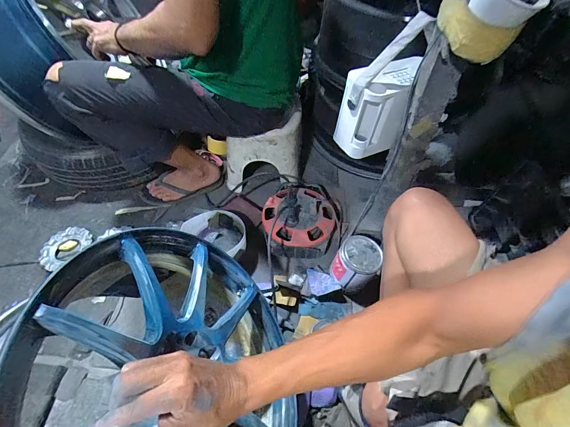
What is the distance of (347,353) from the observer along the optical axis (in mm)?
335

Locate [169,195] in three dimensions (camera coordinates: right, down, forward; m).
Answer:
(-0.356, -0.057, 0.923)

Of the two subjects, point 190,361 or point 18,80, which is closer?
point 190,361

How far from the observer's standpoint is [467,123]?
91.0cm

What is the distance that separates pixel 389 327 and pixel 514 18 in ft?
1.292

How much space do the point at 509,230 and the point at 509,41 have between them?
39.8cm

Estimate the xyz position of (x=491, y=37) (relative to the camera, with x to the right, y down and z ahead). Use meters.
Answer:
(0.264, -0.225, 0.383)

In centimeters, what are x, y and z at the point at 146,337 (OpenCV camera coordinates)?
(-18.5, 16.6, 40.0)

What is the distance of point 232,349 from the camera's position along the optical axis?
604 mm

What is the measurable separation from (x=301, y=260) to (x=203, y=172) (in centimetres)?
40.3

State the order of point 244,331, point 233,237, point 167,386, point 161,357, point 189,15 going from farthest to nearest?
point 233,237
point 244,331
point 189,15
point 161,357
point 167,386

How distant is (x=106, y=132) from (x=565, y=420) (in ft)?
2.802

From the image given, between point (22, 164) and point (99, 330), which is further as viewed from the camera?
point (22, 164)

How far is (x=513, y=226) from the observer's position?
2.038 feet

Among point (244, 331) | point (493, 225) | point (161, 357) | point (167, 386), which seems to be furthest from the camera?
point (493, 225)

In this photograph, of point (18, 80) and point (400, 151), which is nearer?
point (400, 151)

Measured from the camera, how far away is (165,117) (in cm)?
70.8

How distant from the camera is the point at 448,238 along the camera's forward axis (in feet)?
1.557

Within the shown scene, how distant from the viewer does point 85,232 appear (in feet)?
2.785

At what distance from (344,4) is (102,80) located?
556mm

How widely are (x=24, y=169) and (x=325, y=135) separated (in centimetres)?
101.9

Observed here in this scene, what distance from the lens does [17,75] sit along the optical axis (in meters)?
0.685

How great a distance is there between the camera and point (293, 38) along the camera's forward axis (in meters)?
0.714
